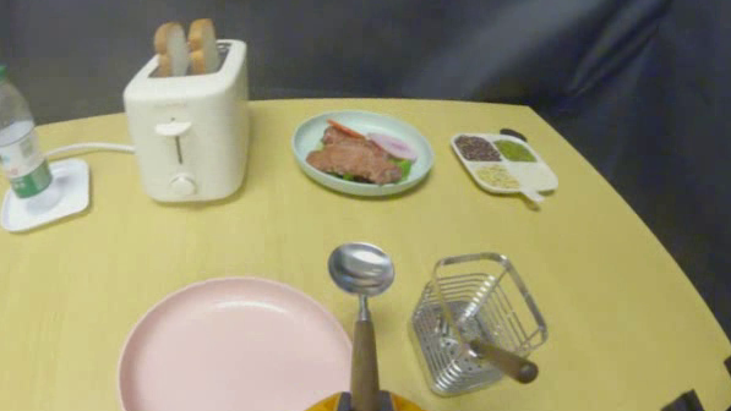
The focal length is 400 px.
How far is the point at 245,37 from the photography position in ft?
2.269

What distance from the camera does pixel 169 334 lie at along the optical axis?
1.006 feet

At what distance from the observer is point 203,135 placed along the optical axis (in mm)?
391

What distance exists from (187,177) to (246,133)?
0.453 feet

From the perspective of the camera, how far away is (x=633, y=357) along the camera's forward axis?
1.159ft

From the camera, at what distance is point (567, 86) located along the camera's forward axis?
0.902 metres

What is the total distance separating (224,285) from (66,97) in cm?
69.0

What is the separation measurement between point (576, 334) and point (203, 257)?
0.422 meters

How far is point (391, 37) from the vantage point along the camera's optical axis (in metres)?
0.756

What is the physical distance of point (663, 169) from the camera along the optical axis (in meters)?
0.818

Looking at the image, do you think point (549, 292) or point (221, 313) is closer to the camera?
point (221, 313)

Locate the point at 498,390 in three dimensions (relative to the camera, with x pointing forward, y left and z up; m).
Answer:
(0.322, -0.126, -0.196)

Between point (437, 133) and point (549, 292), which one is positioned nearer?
point (549, 292)

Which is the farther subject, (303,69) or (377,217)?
(303,69)

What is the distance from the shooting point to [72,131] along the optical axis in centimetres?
55.4

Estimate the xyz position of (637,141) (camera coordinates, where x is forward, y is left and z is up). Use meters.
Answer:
(0.897, -0.732, 0.219)

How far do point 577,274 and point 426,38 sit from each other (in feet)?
1.993

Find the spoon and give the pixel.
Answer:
(363,323)
